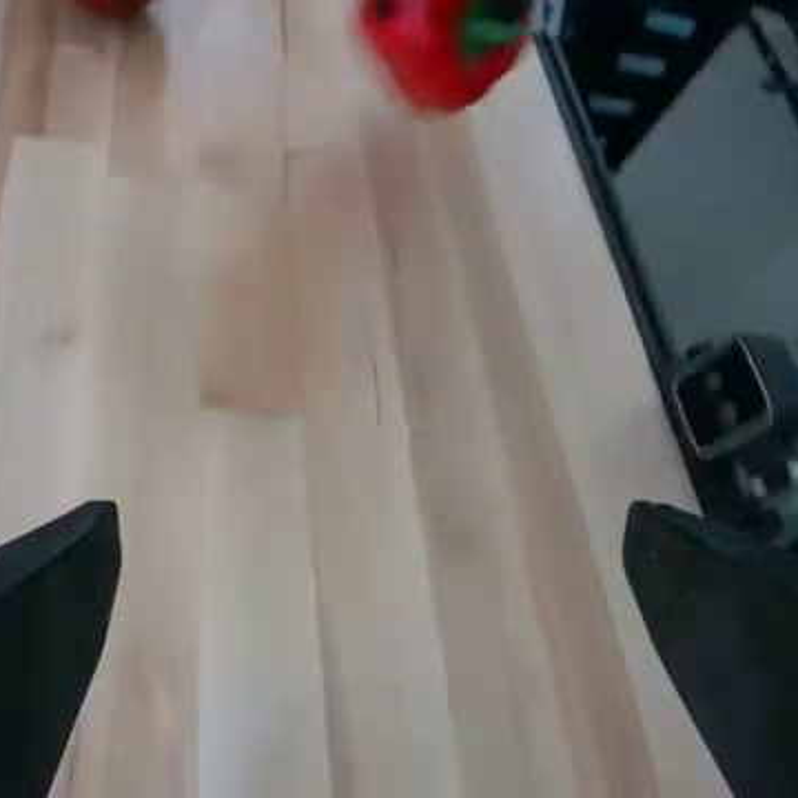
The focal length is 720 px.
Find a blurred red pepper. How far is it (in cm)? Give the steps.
Location: (440, 52)
Edge pixels: (375, 56), (517, 56)
Size in pixels = 517 - 375 = 142 px
Real size ~ 6.1 cm
Distance = focal length * real size / size in pixels = 720 * 6.1 / 142 = 30.9 cm
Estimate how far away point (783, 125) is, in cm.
231.2
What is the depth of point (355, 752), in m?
0.243
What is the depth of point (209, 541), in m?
0.267
